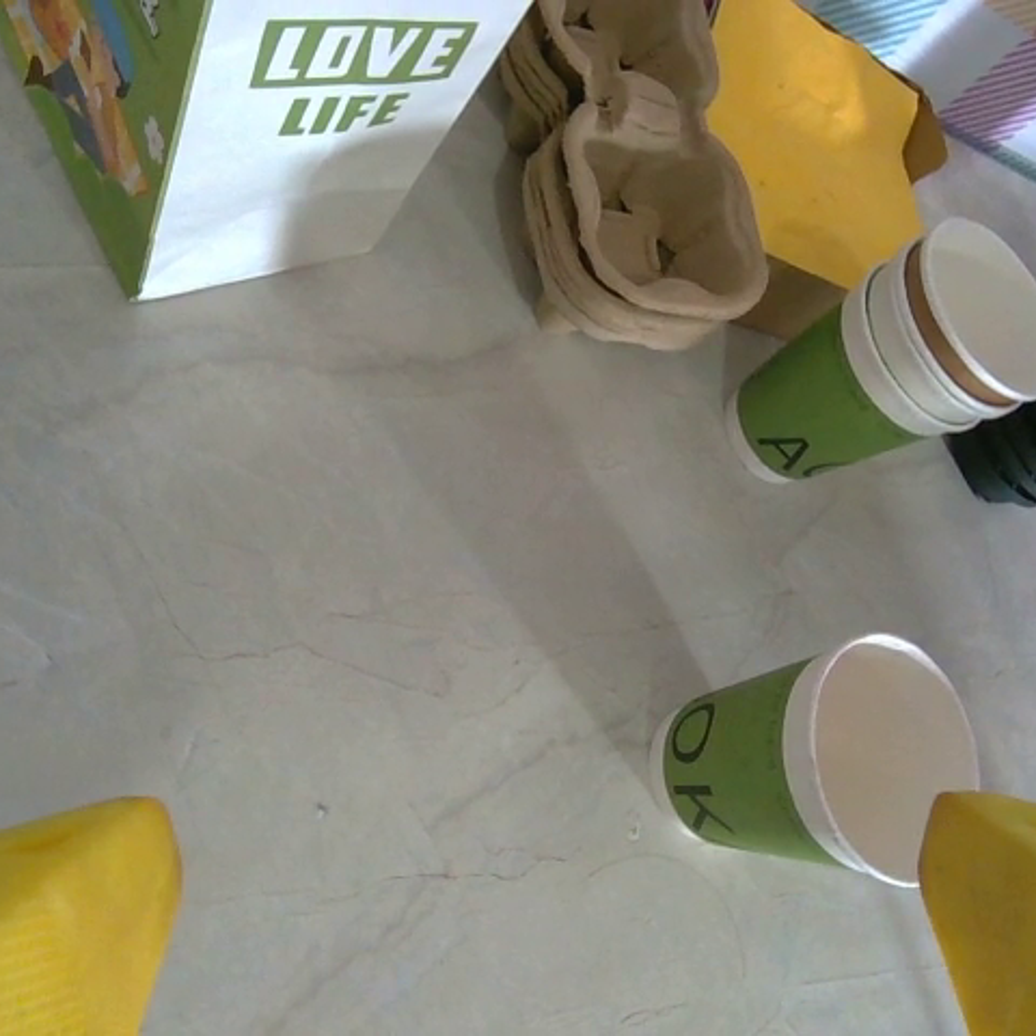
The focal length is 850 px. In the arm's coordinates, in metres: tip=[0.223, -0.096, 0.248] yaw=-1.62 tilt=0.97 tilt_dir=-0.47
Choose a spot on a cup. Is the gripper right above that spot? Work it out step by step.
Cup: pixel (752, 775)
Spot straight below the gripper: (187, 865)
Gap right in the picture ≈ 0.179 m
Gap up in the picture ≈ 0.029 m
Picture right, in the arm's axes = (cos(yaw), sin(yaw)) = (cos(-1.62), sin(-1.62)) = (-0.049, -0.999)
Picture up, in the arm's axes = (-sin(yaw), cos(yaw)) = (0.999, -0.049)
Move = gap right · picture right + gap up · picture up = 0.179 · (-0.049, -0.999) + 0.029 · (0.999, -0.049) = (0.020, -0.180) m
Target = tip + move = (0.223, -0.096) + (0.020, -0.180) = (0.243, -0.276) m
Length of the move = √(0.020² + (-0.180)²) = 0.181 m
Lined up (within 0.02 m)? 0.181 ≥ 0.02, so no
